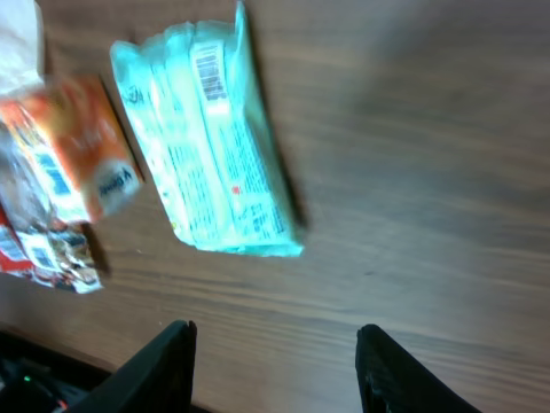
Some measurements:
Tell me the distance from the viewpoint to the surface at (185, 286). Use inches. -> About 11.6 in from the camera.
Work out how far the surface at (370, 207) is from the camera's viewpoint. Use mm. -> Roughly 200 mm from the viewpoint.
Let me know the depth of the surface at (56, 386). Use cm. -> 42.6 cm from the camera.
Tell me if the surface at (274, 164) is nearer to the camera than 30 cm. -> Yes.
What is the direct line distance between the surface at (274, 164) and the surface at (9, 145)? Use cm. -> Around 18.6 cm.
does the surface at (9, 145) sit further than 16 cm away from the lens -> Yes.
